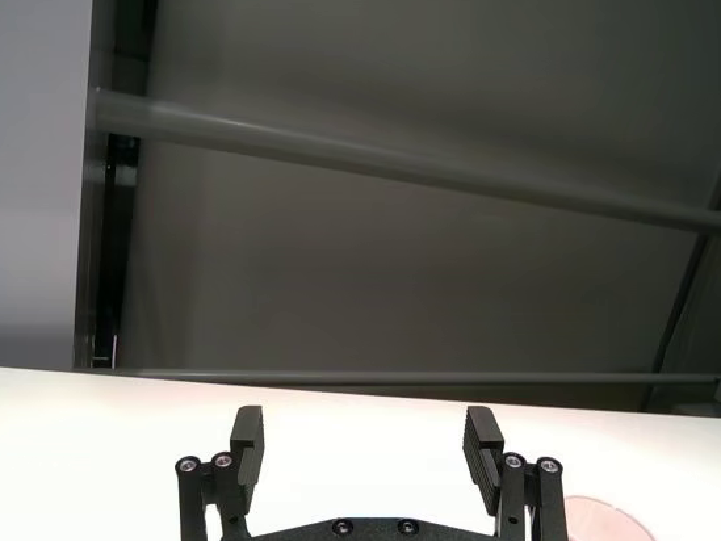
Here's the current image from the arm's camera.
Could you estimate how far the spot at pixel (372, 100) is from the camera? Measure in m. Just the number.
0.908

How far into the scene is the spot at pixel (612, 368), counting from the camera? Measure in m. Just the number.
1.330

Please report the distance between the lens and the spot at pixel (15, 175). Measure in m. Just the number.
0.429

Give me the range from the camera to the spot at pixel (125, 142). Measure in m. Just the number.
0.800

